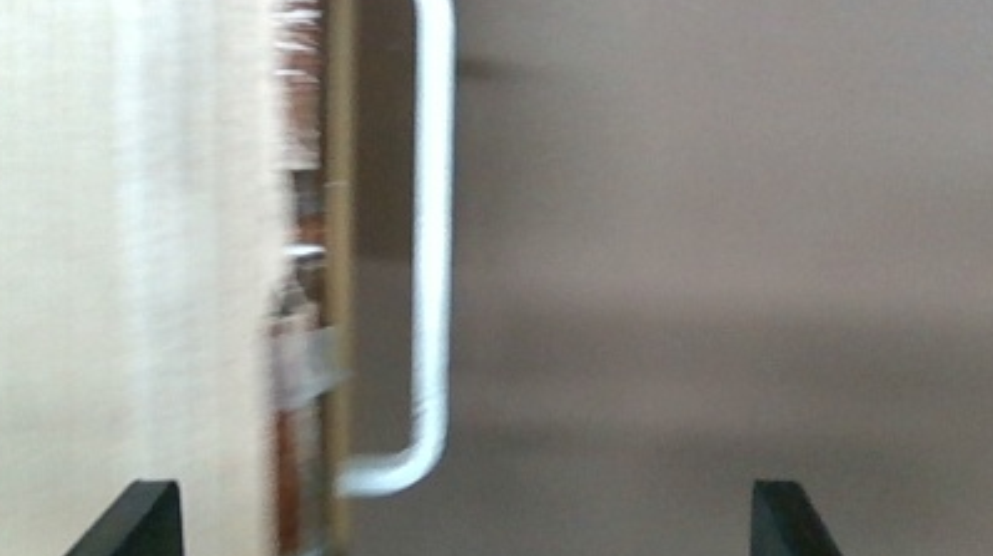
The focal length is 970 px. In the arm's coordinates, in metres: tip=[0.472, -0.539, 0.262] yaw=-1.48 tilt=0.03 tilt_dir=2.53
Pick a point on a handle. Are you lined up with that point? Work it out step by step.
Handle: pixel (375, 472)
Spot straight below the gripper: (518, 212)
Gap right in the image ≈ -0.045 m
Gap up in the image ≈ -0.063 m
Image right, in the arm's axes = (cos(yaw), sin(yaw)) = (cos(-1.48), sin(-1.48)) = (0.091, -0.996)
Image up, in the arm's axes = (-sin(yaw), cos(yaw)) = (0.996, 0.091)
Move = gap right × image right + gap up × image up = -0.045 × (0.091, -0.996) + (-0.063) × (0.996, 0.091) = (-0.067, 0.039) m
New position = tip + move = (0.472, -0.539) + (-0.067, 0.039) = (0.405, -0.500) m
Distance to move = √((-0.067)² + 0.039²) = 0.078 m
Lined up (within 0.02 m)? 0.078 ≥ 0.02, so no
